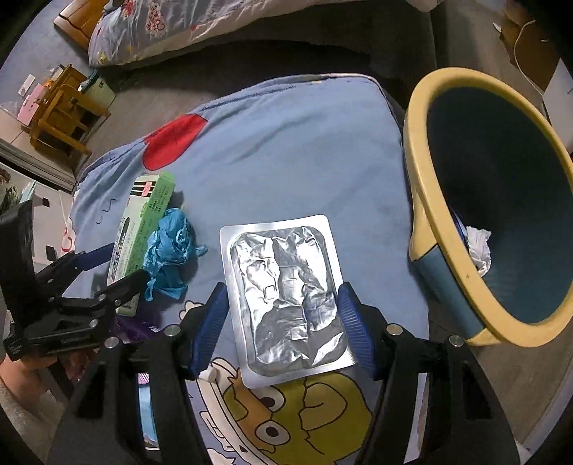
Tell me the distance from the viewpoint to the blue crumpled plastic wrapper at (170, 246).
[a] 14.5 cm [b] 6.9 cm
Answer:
[a]
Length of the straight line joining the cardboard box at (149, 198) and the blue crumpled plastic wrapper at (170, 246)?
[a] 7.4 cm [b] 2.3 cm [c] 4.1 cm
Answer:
[c]
